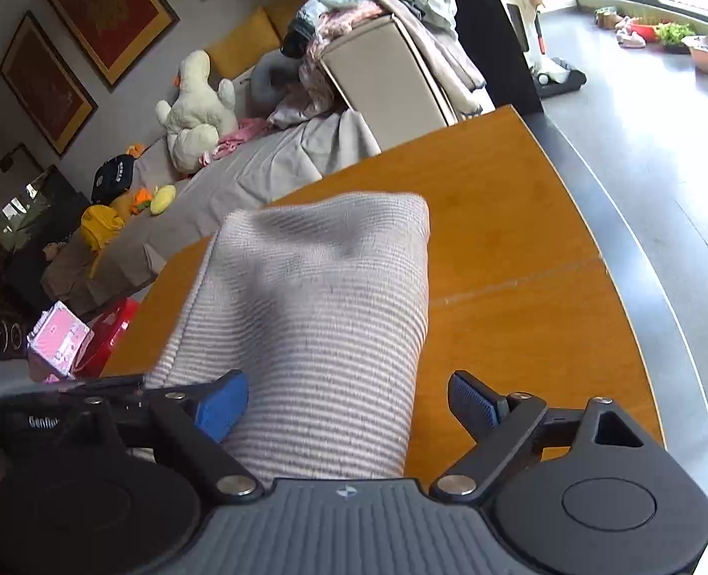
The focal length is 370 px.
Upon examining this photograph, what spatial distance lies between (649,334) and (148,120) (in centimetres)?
257.6

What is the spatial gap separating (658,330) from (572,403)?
68.1cm

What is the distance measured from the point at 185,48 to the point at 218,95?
536 mm

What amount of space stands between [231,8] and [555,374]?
2.07 m

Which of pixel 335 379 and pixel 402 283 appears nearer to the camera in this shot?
pixel 335 379

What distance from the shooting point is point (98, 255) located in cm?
176.3

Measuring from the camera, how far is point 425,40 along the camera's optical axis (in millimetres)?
879

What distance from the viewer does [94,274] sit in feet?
5.69

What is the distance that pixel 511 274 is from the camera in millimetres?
212

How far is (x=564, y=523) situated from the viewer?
0.144 feet

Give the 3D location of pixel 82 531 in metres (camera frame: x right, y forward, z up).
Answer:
(-0.044, 0.038, -0.040)

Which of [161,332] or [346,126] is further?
[346,126]

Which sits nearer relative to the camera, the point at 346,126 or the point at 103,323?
the point at 103,323

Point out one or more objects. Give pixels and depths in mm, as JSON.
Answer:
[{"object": "table", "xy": [517, 248], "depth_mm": 225}]

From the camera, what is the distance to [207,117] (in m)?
1.53

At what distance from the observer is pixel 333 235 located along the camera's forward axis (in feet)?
0.61

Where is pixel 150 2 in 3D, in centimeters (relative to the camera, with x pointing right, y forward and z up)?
(-111.9, 137.2, 158.6)

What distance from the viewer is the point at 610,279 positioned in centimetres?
17.3
